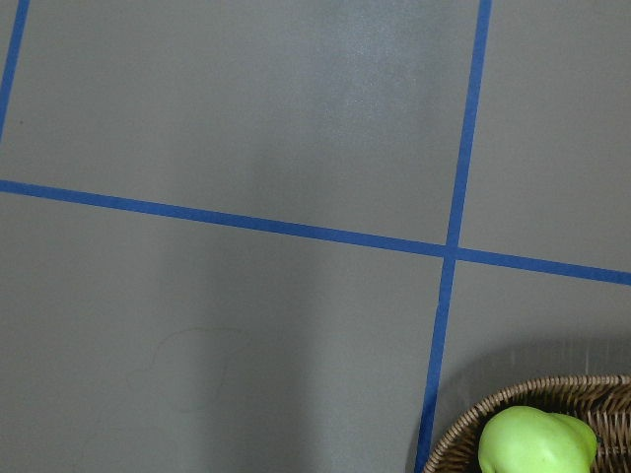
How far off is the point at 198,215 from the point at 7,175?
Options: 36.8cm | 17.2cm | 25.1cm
17.2cm
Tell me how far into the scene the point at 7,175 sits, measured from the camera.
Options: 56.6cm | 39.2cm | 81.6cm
39.2cm
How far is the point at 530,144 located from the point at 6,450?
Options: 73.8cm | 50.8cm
50.8cm
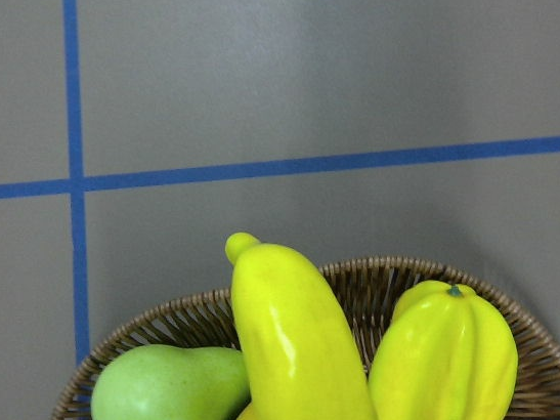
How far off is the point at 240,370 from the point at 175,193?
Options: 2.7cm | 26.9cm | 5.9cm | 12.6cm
12.6cm
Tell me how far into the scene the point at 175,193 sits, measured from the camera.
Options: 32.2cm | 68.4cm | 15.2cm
32.2cm
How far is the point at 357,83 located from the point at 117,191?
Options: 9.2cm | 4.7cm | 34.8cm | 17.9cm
17.9cm
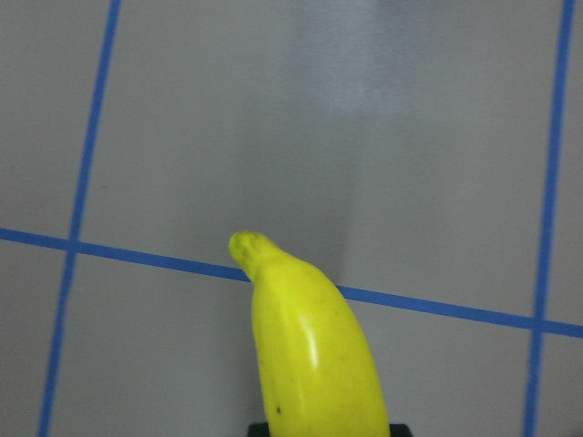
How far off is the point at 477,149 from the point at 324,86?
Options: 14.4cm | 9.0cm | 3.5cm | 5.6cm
14.4cm
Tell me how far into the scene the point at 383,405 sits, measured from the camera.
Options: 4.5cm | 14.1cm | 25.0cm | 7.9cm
14.1cm
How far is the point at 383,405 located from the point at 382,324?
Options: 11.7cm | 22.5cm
22.5cm
